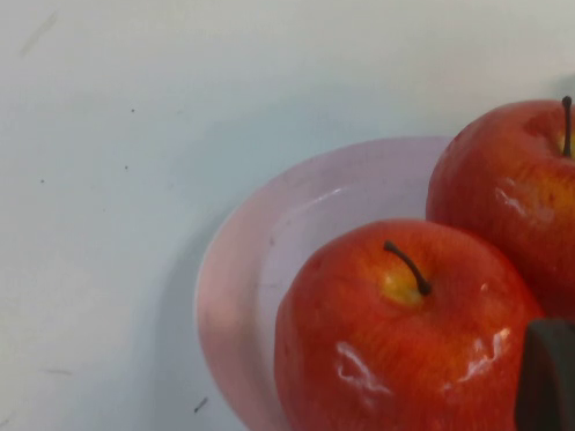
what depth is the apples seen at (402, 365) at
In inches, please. 6.6
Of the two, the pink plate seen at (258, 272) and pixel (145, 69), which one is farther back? pixel (145, 69)
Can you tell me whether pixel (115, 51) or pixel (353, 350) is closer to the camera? pixel (353, 350)
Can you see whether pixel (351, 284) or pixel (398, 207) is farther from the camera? pixel (398, 207)
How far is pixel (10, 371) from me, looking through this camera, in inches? 10.5
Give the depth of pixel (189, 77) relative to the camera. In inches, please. 16.4
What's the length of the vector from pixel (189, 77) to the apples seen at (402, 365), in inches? 11.3
